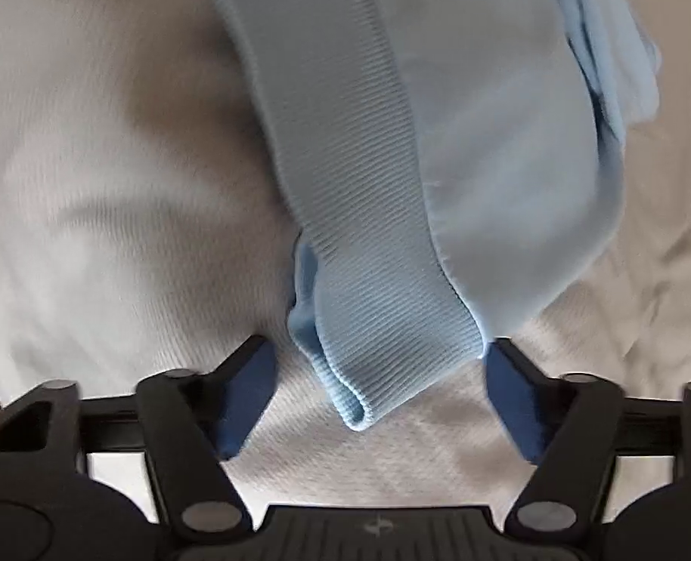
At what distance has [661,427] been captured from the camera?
0.080 m

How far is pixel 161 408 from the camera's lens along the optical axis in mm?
86

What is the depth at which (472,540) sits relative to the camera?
5.6 centimetres

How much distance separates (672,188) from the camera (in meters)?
0.472

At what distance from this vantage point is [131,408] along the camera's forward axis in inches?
3.51

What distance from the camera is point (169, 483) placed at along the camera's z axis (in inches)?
2.64

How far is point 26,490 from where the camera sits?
2.36 inches

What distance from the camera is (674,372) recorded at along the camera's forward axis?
469mm

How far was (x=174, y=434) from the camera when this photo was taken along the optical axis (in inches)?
3.10
